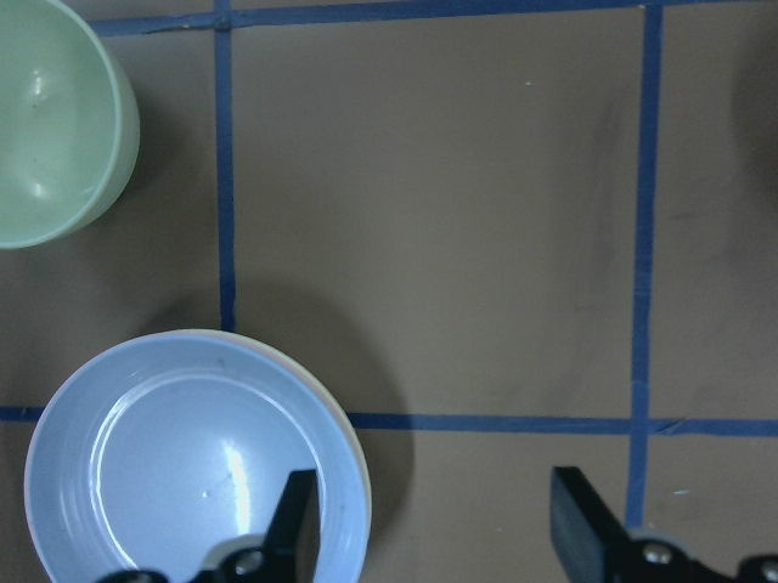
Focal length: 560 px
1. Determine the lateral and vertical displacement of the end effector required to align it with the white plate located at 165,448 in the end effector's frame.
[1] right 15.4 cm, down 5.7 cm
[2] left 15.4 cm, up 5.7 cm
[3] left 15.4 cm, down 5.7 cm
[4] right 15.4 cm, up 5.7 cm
3
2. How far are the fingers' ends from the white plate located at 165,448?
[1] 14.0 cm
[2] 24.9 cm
2
